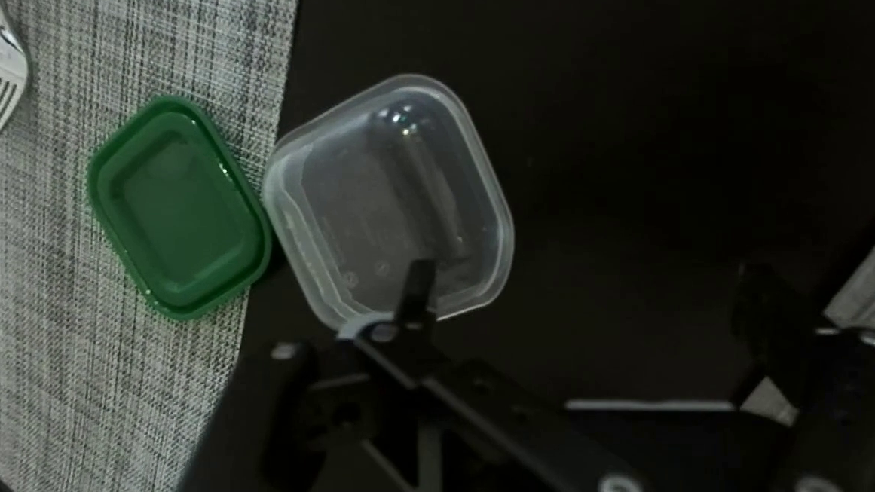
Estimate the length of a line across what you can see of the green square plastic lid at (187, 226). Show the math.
Actual span ≈ 9.1 cm
Edges: (126, 124), (230, 297)
Apparent span = √((230 - 126)² + (297 - 124)²) = 202 px
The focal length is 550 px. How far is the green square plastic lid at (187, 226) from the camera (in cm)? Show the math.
Depth = focal length × actual span / apparent span = 550 × 9.1 / 202 = 24.8 cm
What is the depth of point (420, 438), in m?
0.099
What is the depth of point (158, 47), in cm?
24.4
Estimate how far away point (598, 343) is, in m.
0.205
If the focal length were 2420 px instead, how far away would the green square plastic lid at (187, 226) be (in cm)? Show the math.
Depth = focal length × actual span / apparent span = 2420 × 9.1 / 202 = 109.0 cm
